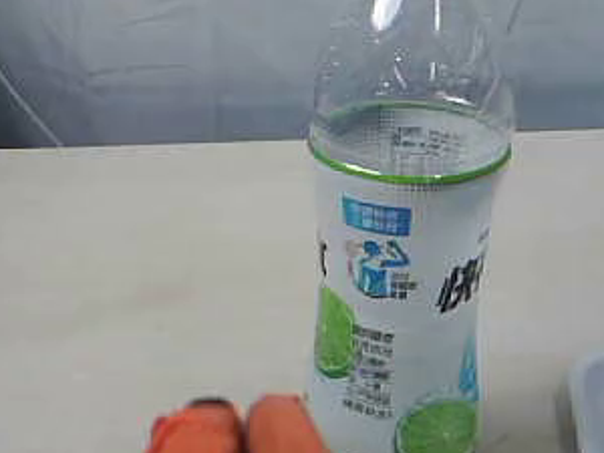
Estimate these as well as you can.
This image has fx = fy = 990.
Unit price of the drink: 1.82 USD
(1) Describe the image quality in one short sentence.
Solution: The image is somewhat soft and grainy, with fine print hard to read.
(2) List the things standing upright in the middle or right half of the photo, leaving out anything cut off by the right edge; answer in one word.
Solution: Bottle
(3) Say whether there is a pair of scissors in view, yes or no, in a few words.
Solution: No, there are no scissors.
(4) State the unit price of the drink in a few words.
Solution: 1.82 USD
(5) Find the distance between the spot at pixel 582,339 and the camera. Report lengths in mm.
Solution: 505 millimeters
